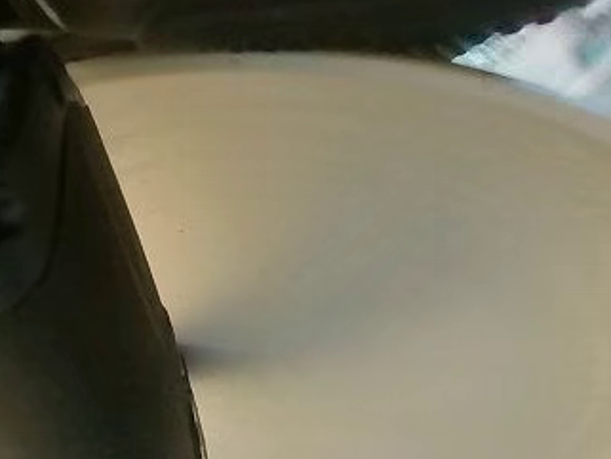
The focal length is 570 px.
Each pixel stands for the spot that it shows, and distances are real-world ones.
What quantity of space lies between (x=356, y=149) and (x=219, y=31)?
36 millimetres

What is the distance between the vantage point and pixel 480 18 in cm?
7.0

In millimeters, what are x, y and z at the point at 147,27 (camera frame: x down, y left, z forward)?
(-21, 17, 62)

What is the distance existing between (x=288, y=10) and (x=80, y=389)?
45mm

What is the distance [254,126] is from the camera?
0.096m

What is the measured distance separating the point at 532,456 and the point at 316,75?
111mm

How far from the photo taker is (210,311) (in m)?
0.126

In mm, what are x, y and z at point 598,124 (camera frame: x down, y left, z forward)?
(-13, -38, 91)

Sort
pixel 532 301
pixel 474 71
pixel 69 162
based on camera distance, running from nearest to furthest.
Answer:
pixel 69 162 → pixel 474 71 → pixel 532 301

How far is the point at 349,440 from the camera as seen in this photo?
5.93 inches

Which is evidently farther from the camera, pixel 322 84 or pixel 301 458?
pixel 301 458

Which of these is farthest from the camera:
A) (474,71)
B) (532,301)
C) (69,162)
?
(532,301)

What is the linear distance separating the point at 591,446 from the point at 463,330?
4.5cm

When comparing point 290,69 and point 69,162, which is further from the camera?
point 290,69

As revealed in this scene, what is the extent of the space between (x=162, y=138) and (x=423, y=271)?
56 mm

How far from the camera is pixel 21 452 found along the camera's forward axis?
58mm

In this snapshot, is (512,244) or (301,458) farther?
(301,458)

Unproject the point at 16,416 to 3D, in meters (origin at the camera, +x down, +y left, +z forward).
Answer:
(0.020, 0.031, 0.055)

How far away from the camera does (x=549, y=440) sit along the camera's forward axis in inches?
5.67

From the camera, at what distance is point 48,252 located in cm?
5.0

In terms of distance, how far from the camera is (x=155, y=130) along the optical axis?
0.095 meters

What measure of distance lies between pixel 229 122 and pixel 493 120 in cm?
3.8

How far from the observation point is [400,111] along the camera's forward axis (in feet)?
0.300
